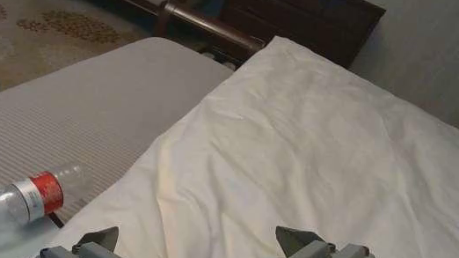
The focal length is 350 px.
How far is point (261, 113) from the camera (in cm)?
72.6
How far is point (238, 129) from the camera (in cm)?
62.6
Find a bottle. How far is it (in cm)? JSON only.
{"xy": [10, 207], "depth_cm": 47.1}
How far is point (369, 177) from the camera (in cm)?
64.7
